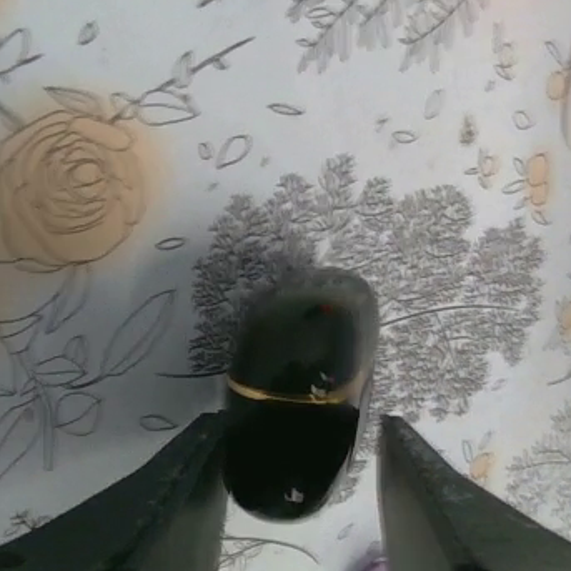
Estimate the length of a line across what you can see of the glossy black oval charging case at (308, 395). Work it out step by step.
Actual size ≈ 2.7 cm
Edge pixels: (228, 383), (367, 404)
Size in the image = √((367 - 228)² + (404 - 383)²) = 141 px
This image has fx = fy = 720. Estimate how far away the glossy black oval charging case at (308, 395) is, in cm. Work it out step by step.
Depth = focal length · actual size / size in the image = 720 · 2.7 / 141 = 13.8 cm
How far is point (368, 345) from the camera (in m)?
0.140
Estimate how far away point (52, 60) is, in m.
0.114
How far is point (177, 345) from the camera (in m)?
0.146
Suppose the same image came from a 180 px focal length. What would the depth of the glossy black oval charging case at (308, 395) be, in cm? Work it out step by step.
Depth = focal length · actual size / size in the image = 180 · 2.7 / 141 = 3.4 cm
